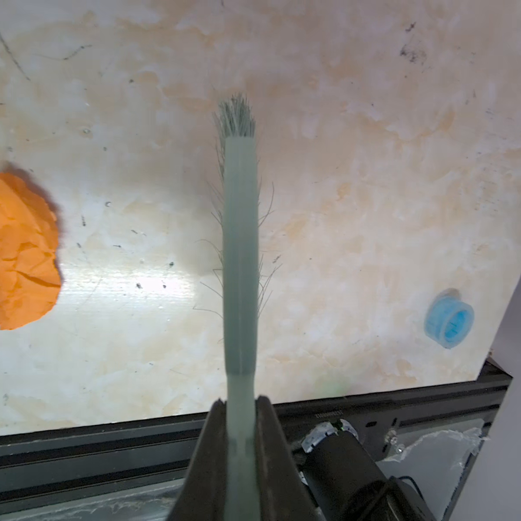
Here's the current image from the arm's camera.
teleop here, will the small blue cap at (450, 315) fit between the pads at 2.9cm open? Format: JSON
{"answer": false}
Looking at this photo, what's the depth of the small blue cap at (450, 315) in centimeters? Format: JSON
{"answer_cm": 29.9}
